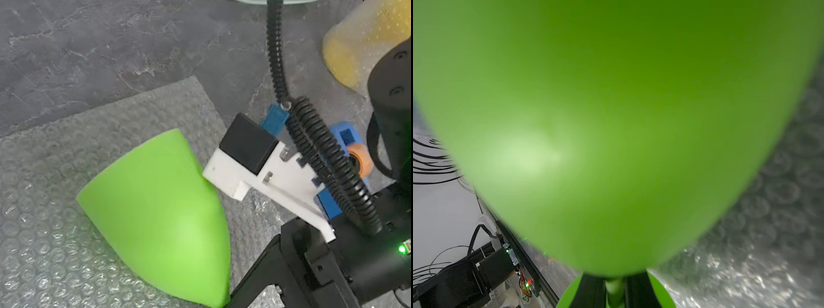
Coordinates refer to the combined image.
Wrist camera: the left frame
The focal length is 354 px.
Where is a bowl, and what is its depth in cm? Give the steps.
Pixel: (160, 215)
Opposite edges: (124, 262), (220, 201)
Size in pixels = √((220 − 124)² + (262 − 201)²) = 114 px
Actual size ≈ 6.8 cm
Depth = focal length × actual size / size in pixels = 354 × 6.8 / 114 = 21.1 cm
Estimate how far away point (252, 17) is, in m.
0.432
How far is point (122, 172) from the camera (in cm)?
19.8
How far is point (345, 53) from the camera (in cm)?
47.8
